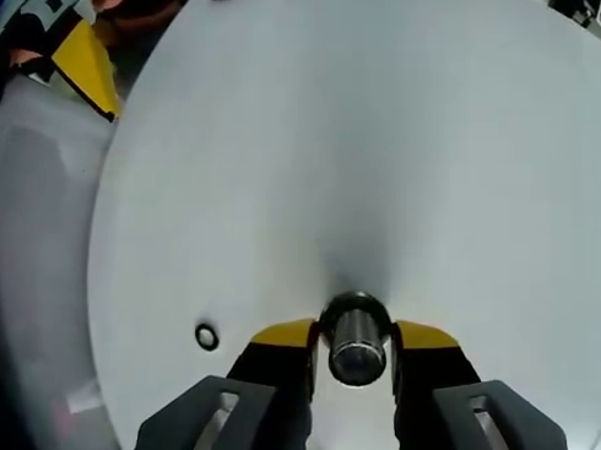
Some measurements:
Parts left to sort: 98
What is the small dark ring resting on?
The small dark ring is resting on a white round surface.
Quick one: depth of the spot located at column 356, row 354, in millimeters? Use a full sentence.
The distance from the camera to the spot located at column 356, row 354 is 74 millimeters.
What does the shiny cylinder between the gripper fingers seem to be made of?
Dark, shiny metal
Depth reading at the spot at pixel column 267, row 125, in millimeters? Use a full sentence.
The spot at pixel column 267, row 125 sits 162 millimeters from the camera.
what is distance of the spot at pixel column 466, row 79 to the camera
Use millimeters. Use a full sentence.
Relative to the camera, the spot at pixel column 466, row 79 sits at a depth of 137 millimeters.
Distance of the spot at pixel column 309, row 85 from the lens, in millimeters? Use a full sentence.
Along the camera's viewing axis, the spot at pixel column 309, row 85 is 160 millimeters out.
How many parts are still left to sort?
98 parts
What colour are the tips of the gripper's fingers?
The tips of the gripper's fingers are yellow.
